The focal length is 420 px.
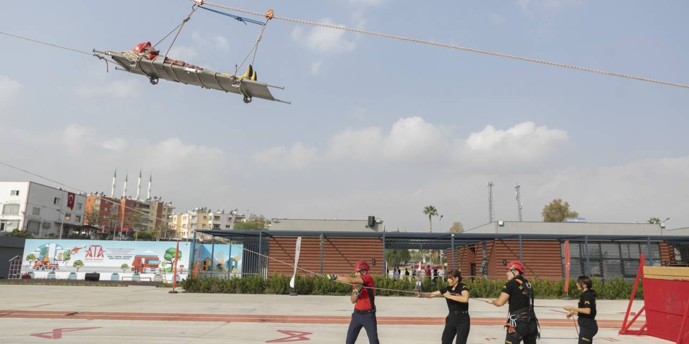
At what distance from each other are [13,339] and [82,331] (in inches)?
58.6

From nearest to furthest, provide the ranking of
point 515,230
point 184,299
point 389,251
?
point 184,299, point 515,230, point 389,251

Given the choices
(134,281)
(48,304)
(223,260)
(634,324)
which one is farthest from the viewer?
(223,260)

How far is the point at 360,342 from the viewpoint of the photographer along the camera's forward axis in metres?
10.1

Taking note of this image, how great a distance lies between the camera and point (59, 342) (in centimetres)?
923

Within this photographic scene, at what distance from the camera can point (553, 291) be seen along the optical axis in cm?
2484

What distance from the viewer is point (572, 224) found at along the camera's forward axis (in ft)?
103

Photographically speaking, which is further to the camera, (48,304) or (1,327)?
(48,304)

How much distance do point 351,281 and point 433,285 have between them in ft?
67.8

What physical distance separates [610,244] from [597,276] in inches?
97.7

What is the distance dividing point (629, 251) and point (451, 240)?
12941mm

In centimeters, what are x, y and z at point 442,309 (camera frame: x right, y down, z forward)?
(416, 585, 1808)

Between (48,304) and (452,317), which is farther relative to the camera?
(48,304)

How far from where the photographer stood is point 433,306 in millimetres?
19328

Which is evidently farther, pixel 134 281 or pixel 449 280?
pixel 134 281

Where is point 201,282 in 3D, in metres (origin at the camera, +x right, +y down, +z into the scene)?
(-8.43, 6.50, 24.95)

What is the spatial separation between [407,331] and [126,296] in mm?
16283

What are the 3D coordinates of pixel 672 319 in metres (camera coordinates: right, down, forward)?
(8.28, 3.74, 10.74)

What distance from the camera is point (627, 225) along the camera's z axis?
3178 cm

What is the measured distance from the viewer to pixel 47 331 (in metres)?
10.5

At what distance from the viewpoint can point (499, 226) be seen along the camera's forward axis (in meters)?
31.4

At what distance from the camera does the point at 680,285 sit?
10578 millimetres

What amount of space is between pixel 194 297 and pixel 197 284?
12.2ft
